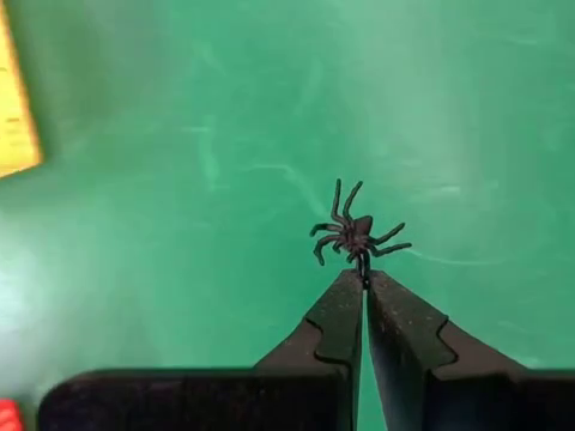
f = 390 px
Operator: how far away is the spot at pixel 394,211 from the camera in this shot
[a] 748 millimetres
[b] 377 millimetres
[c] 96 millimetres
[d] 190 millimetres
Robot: [d]
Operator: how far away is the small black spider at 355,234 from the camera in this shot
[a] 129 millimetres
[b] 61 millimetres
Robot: [a]
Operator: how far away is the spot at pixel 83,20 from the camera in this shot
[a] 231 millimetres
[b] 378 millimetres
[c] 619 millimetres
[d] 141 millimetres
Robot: [a]
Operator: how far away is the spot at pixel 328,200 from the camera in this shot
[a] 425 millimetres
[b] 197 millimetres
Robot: [b]
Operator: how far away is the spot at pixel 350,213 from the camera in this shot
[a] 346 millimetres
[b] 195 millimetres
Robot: [b]
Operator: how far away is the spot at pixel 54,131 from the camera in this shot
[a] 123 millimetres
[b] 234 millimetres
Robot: [b]
